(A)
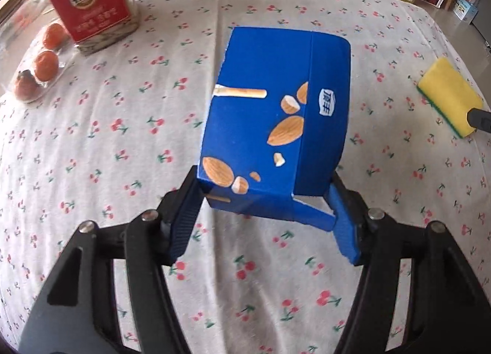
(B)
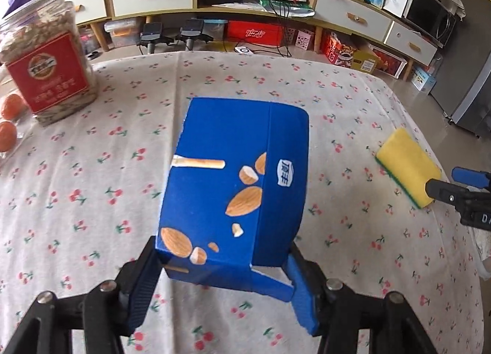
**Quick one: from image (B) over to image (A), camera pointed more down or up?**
Down

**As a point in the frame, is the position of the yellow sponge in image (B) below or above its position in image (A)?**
Below

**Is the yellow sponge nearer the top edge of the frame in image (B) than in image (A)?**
No

